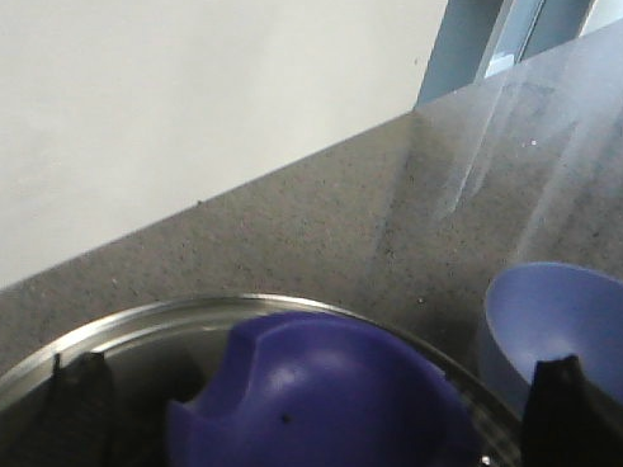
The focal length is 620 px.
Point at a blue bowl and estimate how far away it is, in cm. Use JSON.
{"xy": [326, 439], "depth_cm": 12.4}
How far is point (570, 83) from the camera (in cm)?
98.5
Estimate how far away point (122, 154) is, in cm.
40.6
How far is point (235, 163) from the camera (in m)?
0.516
